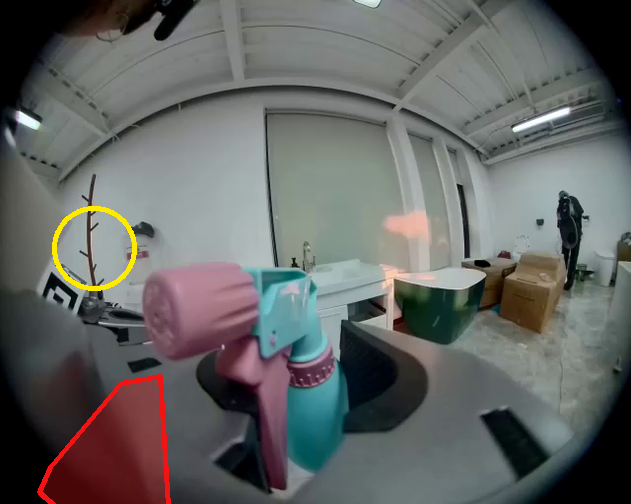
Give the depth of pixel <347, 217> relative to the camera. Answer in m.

It's about 1.52 meters away.

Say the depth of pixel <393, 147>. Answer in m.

Roughly 1.69 meters from the viewpoint.

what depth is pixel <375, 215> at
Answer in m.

Pixel <375, 215> sits about 1.61 meters away.

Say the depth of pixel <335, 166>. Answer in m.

Roughly 1.51 meters from the viewpoint.

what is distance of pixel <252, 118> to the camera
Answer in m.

I'd say 1.14 meters.

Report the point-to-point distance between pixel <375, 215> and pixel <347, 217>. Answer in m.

It comes to 0.36 meters.

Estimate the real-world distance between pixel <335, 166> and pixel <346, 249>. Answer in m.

It's about 0.92 meters.

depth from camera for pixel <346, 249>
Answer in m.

About 1.51 meters.

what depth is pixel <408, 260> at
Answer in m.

That's 1.71 meters.

